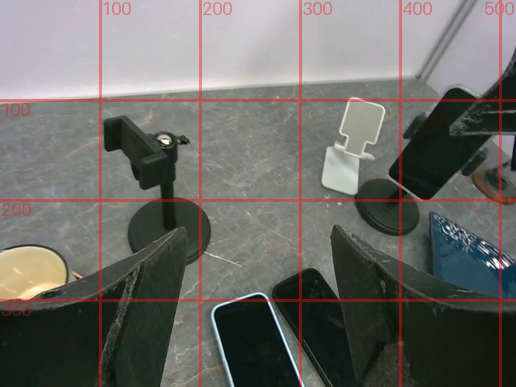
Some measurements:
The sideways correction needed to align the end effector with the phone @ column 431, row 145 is 214 mm to the right.
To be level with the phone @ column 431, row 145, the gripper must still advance 218 mm.
